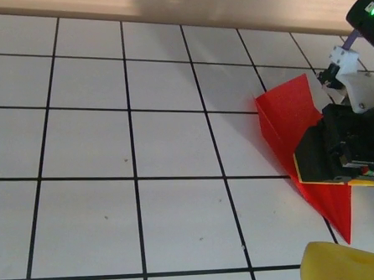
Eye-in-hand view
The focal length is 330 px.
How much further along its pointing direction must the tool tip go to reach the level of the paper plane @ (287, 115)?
~12.3 inches
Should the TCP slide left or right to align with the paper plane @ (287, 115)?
right
